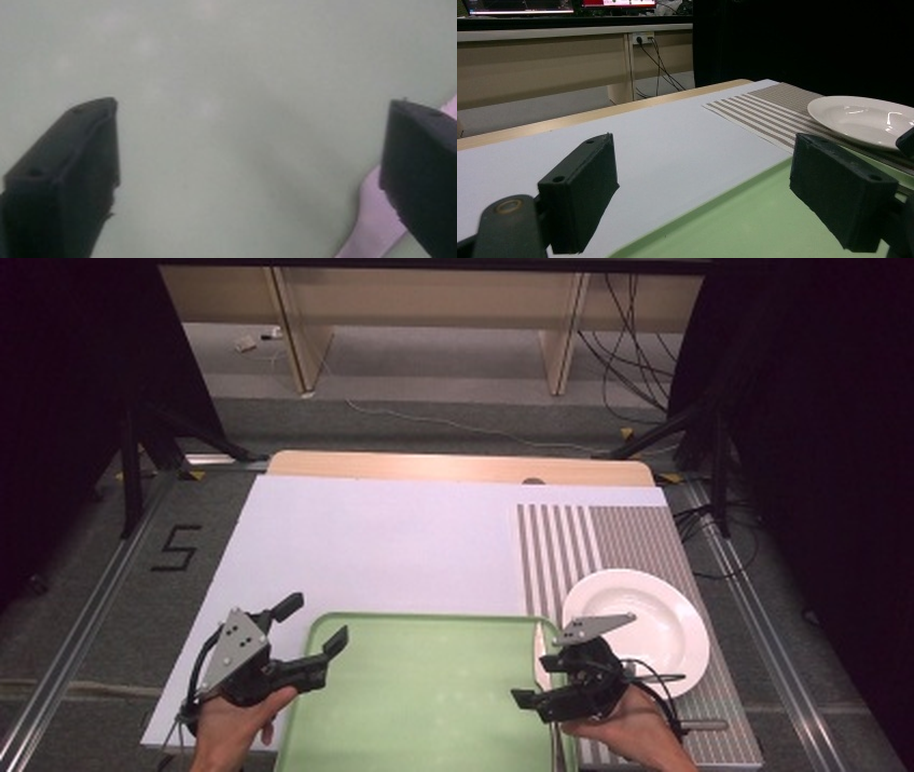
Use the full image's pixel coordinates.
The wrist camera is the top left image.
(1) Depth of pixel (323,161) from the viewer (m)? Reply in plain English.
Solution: Measured from the camera, pixel (323,161) is 0.163 m away.
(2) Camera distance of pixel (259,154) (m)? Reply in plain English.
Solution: The range from the camera to pixel (259,154) is 0.169 m.
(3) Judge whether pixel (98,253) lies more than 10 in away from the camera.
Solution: No.
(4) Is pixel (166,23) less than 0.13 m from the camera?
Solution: No.
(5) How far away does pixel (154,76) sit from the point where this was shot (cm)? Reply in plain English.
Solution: Looking through the camera, pixel (154,76) is about 18.9 cm away.
